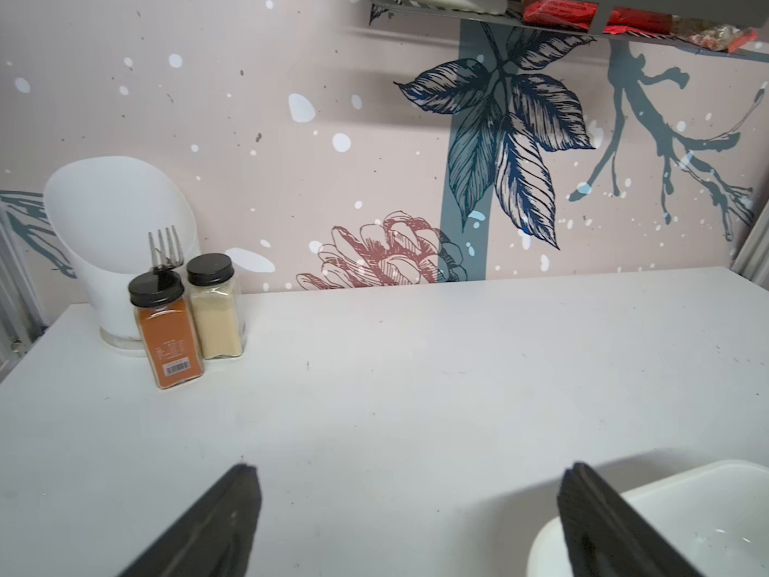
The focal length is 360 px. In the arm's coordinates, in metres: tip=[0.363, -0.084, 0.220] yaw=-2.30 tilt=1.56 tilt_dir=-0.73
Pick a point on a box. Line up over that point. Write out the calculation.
Box: at (686, 487)
Going straight down, the gripper lands: below the picture
Gap right in the picture: about 0.226 m
Gap up in the picture: about 0.115 m
Picture right, in the arm's axes = (cos(yaw), sin(yaw)) = (cos(-2.30), sin(-2.30)) = (-0.666, -0.746)
Picture up, in the arm's axes = (-sin(yaw), cos(yaw)) = (0.746, -0.666)
Move = gap right * picture right + gap up * picture up = 0.226 * (-0.666, -0.746) + 0.115 * (0.746, -0.666) = (-0.065, -0.245) m
Target = tip + move = (0.363, -0.084) + (-0.065, -0.245) = (0.298, -0.329) m
Distance to move = sqrt((-0.065)^2 + (-0.245)^2) = 0.253 m
Lined up to begin with (within 0.02 m)? 0.253 >= 0.02, so no
